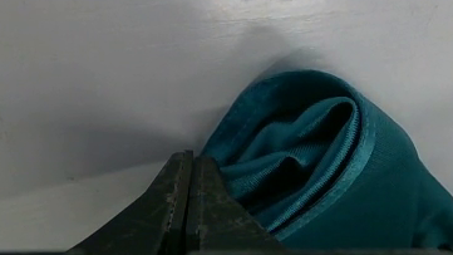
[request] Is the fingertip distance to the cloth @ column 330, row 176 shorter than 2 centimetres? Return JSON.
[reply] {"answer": false}
